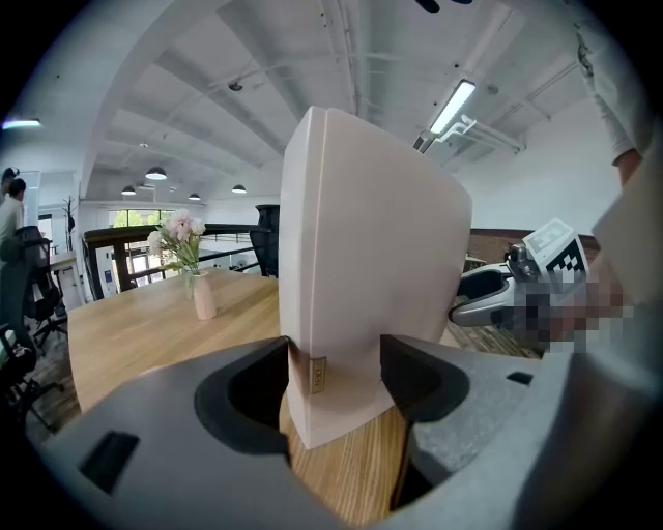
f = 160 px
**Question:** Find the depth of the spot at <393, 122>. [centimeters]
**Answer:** 256.4 centimeters

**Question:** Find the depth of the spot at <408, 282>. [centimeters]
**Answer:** 10.7 centimeters

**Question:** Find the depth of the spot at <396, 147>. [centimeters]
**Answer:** 8.8 centimeters

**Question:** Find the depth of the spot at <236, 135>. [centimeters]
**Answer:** 341.5 centimeters

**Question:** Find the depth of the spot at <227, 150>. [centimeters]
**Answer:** 386.0 centimeters

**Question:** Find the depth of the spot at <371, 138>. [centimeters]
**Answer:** 7.7 centimeters

